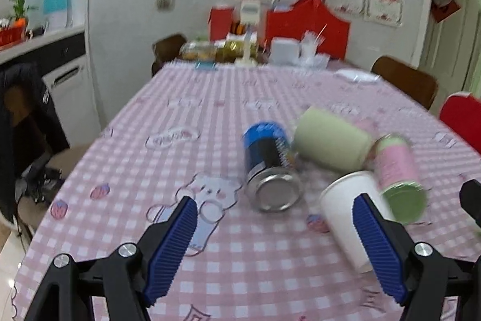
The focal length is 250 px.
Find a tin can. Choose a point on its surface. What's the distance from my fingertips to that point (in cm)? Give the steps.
Where the fingertips would meet: at (273, 198), depth ≈ 13.1 cm
Tin can: at (275, 188), depth ≈ 26.3 cm
Ahead = object depth − fingertip depth = 26.3 − 13.1 = 13.2 cm
Right of the fingertips ≈ 0.2 cm
Down from the fingertips ≈ 2.4 cm
Straight-line distance = √(ahead² + right² + down²) = √(13.2² + 0.2² + 2.4²) = 13.4 cm
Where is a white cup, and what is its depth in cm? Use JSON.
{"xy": [336, 199], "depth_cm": 23.9}
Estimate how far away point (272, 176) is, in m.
0.257
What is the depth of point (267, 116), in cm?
52.0
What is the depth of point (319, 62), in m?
0.925
